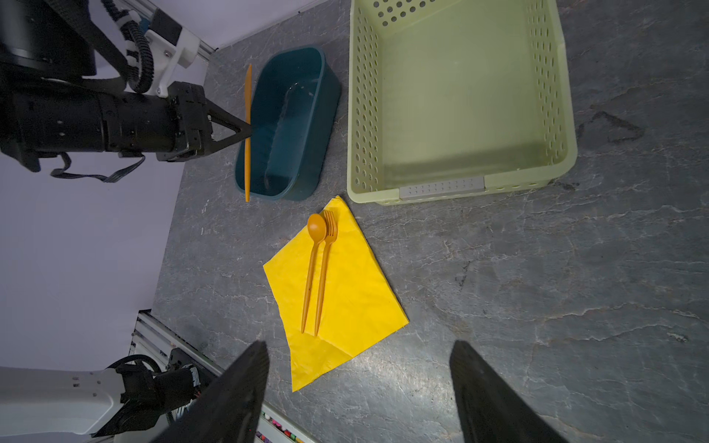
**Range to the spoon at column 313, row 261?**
39.7 centimeters.

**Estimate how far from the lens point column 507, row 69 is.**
30.1 centimeters.

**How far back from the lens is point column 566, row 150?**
19.5 centimeters.

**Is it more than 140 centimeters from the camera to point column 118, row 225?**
No.

